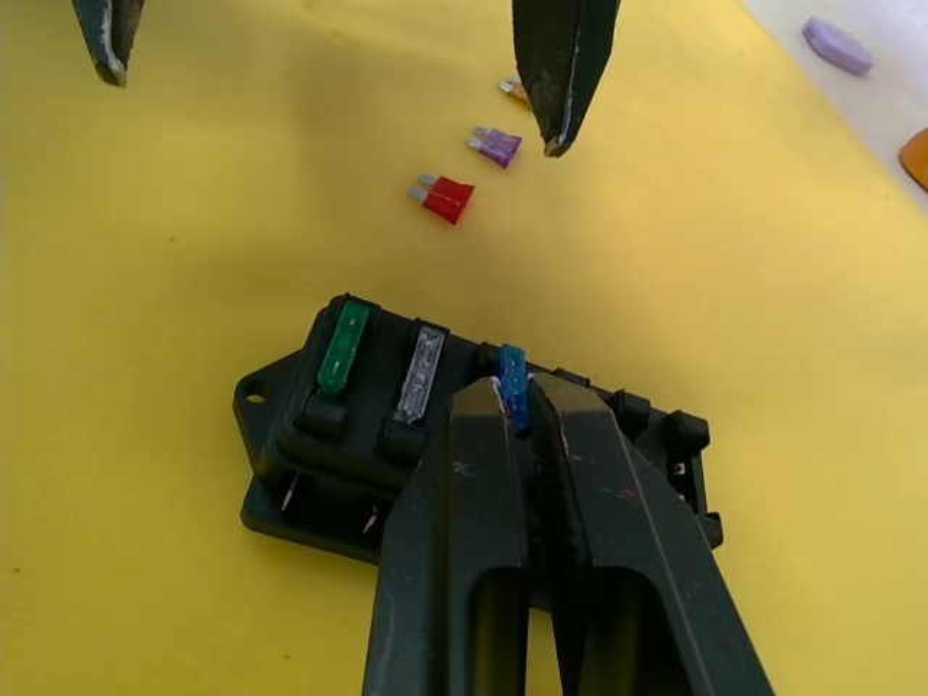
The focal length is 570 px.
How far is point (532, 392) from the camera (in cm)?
9.9
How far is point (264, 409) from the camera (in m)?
0.127
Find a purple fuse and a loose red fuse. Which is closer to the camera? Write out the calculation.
Purple fuse: pixel (496, 144), depth ≈ 22.1 cm
Loose red fuse: pixel (445, 197), depth ≈ 19.1 cm
Depths: 19.1 < 22.1
Closer: loose red fuse
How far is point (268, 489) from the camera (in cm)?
12.0
